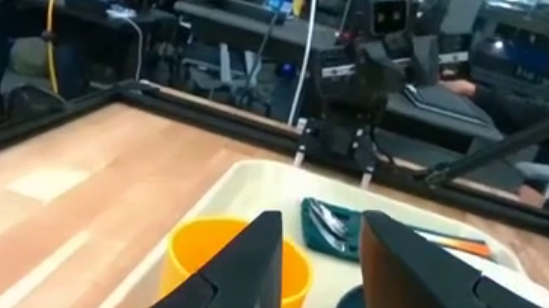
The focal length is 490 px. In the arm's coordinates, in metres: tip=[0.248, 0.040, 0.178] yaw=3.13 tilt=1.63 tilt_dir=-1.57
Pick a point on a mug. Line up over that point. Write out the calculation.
Mug: at (296, 281)
Spot straight below the gripper: below the picture
Gap right in the picture ~ 0.041 m
Gap up in the picture ~ 0.156 m
Picture right, in the arm's axes = (cos(yaw), sin(yaw)) = (cos(3.13), sin(3.13)) = (-1.000, 0.012)
Picture up, in the arm's axes = (-sin(yaw), cos(yaw)) = (-0.012, -1.000)
Move = gap right * picture right + gap up * picture up = 0.041 * (-1.000, 0.012) + 0.156 * (-0.012, -1.000) = (-0.043, -0.156) m
New position = tip + move = (0.248, 0.040) + (-0.043, -0.156) = (0.205, -0.116) m
Length of the move = sqrt((-0.043)**2 + (-0.156)**2) = 0.162 m
Lined up before the move (within 0.02 m)? 0.162 >= 0.02, so no
